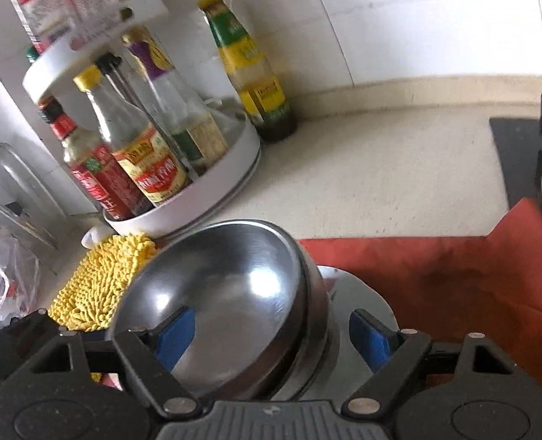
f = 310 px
Range to the yellow chenille mitt at 100,280? Measure in m. Answer in JSON. -> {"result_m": 0.420}
Judging from the image, how far is the yellow chenille mitt at 100,280 from the spot at pixel 188,43? Measure in m. Answer in JSON. -> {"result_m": 0.446}
How far back from the lens is the spot at pixel 150,45? Measure in m. Answer in JSON. -> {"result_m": 0.319}
Compute the depth of the spot at pixel 383,100 in camera coordinates. Measure in m. Answer in JSON. -> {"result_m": 0.447}
Which of these is closer to the viewer: the spot at pixel 483,95 or the spot at pixel 29,99? Answer in JSON. -> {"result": "spot at pixel 483,95"}
From where this photo was taken, how far away is the spot at pixel 126,247? Measure in m. Answer in JSON. -> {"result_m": 0.414}
